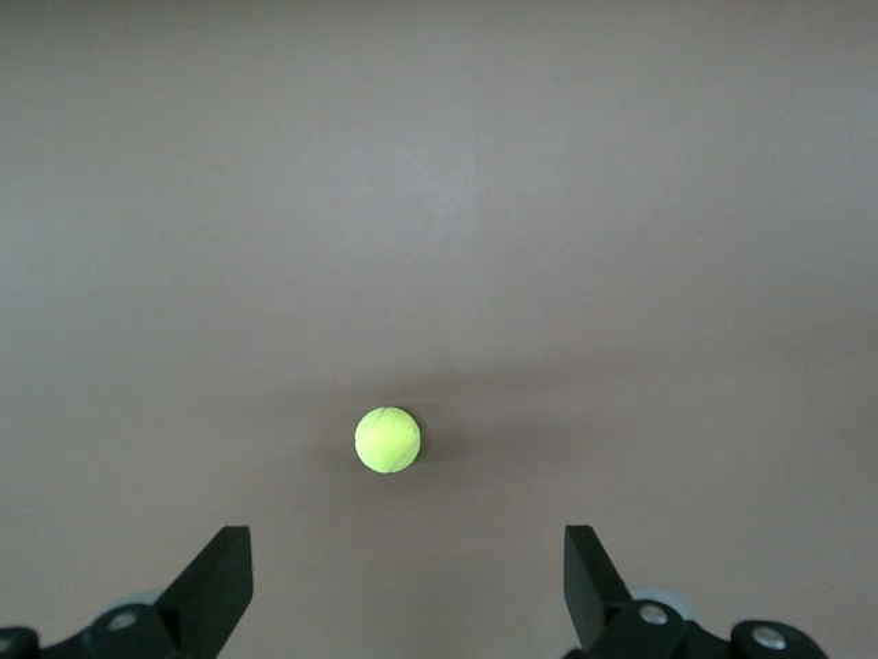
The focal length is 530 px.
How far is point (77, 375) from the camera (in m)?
0.548
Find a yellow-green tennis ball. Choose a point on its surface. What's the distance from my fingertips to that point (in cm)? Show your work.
Where the fingertips would meet: at (409, 536), depth ≈ 16.4 cm
Yellow-green tennis ball: at (388, 433), depth ≈ 51.3 cm
Ahead = object depth - fingertip depth = 51.3 - 16.4 = 34.9 cm
Right of the fingertips ≈ -4.2 cm
Down from the fingertips ≈ 3.2 cm
Total distance = √(ahead² + right² + down²) = √(34.9² + (-4.2)² + 3.2²) = 35.3 cm
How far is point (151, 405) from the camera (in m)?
0.552
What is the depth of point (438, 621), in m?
0.592
